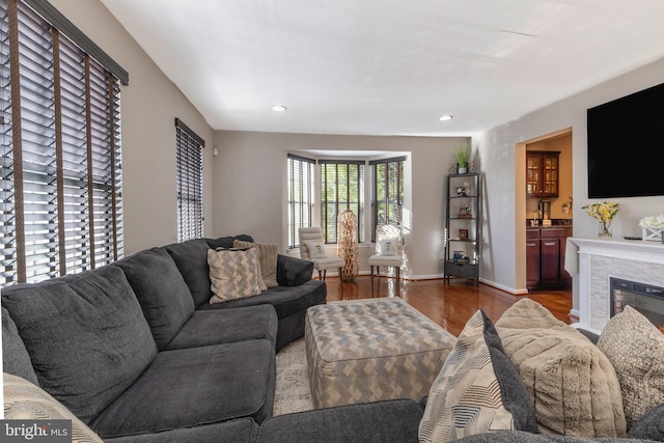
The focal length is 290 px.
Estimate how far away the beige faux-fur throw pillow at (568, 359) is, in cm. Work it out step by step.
Opposite edges: (527, 297), (589, 438)
Physical size: about 32.9 cm
Size in the image = sqrt((589 - 527)^2 + (438 - 297)^2) = 154 px
Depth = focal length * physical size / size in the image = 290 * 32.9 / 154 = 62.0 cm
